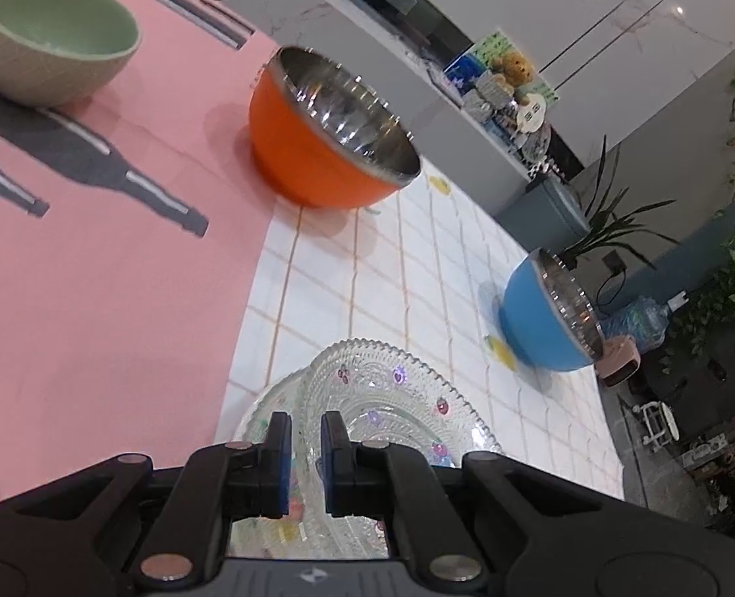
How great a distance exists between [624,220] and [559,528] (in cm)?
215.4

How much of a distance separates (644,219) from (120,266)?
2.346m

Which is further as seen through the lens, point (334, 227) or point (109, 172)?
point (334, 227)

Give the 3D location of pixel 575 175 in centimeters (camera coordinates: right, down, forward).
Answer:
(93.6, -54.5, 201.3)

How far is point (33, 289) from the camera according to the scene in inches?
6.62

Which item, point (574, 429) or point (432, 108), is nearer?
point (574, 429)

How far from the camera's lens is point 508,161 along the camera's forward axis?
1681 mm

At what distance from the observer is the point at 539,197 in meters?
1.630

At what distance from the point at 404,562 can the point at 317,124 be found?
0.252m

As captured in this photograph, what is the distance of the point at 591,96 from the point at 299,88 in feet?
6.020

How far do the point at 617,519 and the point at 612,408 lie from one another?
2428mm

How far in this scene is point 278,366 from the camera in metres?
0.246

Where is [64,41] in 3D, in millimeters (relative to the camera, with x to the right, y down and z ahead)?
(-177, -158, 225)

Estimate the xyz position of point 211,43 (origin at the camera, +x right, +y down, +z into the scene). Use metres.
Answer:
(-0.136, -0.234, 0.389)

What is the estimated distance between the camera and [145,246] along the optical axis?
8.80 inches

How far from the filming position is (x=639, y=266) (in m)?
2.370

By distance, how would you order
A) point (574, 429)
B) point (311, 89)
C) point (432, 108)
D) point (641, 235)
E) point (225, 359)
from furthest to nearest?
point (641, 235)
point (432, 108)
point (574, 429)
point (311, 89)
point (225, 359)

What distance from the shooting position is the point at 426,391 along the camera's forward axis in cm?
22.3

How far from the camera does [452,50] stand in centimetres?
166.3

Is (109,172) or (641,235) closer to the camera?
(109,172)

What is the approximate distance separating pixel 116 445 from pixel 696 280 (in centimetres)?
295.5

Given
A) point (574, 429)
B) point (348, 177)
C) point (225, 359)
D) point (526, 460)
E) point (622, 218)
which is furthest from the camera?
point (622, 218)

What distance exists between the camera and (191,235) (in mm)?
250
